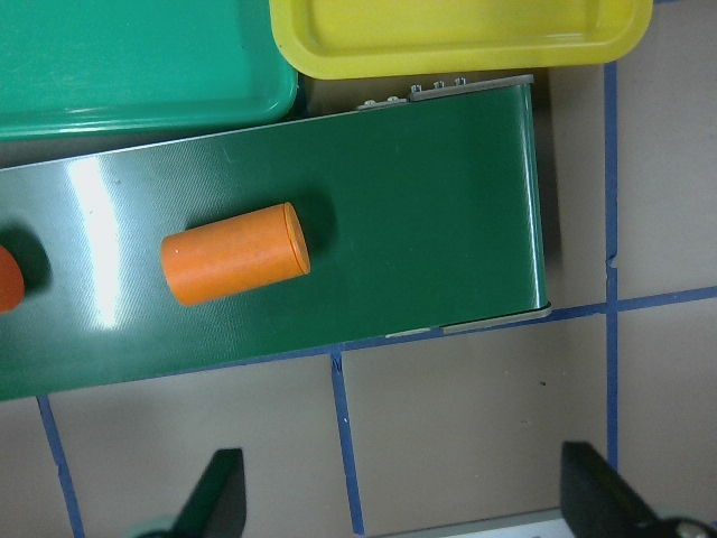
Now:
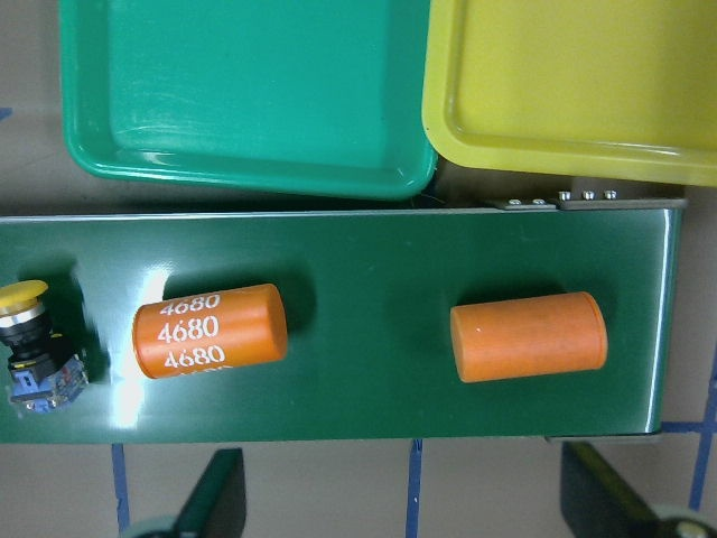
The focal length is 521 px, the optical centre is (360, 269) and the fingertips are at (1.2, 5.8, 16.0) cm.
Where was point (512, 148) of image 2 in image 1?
[367, 54]
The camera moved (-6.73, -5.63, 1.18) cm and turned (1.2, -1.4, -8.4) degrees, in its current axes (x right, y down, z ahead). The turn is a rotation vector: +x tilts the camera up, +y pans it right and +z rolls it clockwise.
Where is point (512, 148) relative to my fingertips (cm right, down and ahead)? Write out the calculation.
In image 1: (367, 54)
Lens distortion: small
Corrected for the turn = (367, 54) rotated by (-1.2, 1.4, 8.4) degrees = (410, 71)
Shift in x = 410 − 512 = -102 px
Pixels from centre = 410 − 360 = 50 px
Depth = (focal length × move right − pixels from centre × move ahead) ÷ shift = (521 × (-6.73) − 50 × 1.18) ÷ (-102) = (-3506.33 − 59) ÷ (-102) = -3565.33 ÷ (-102) = 35.0 cm
Right of the camera = (x − centre x) × depth ÷ focal length = (512 − 360) × 35.0 ÷ 521 = 10.2 cm
Down from the camera = (y − centre y) × depth ÷ focal length = (148 − 269) × 35.0 ÷ 521 = -8.1 cm
From the fingertips = (right, down, depth) − fingertips = (10.2, -8.1, 35.0) − (1.2, 5.8, 16.0) = (9.0, -13.9, 19.0) cm
Between the fingers? no
